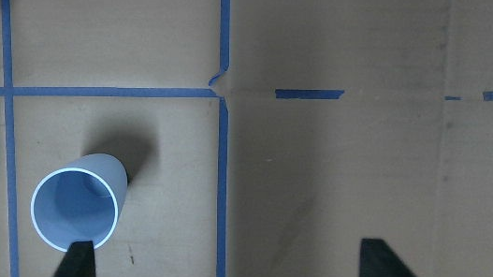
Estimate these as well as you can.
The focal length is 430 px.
Operator: how far forward along the gripper's axis is the cup at 78,199 relative to the finger tips
Robot: Approx. 29.9 centimetres.
Operator: How much left-right adjustment before the fingers are lined up with the cup at 78,199?
Robot: Left by 14.0 centimetres.
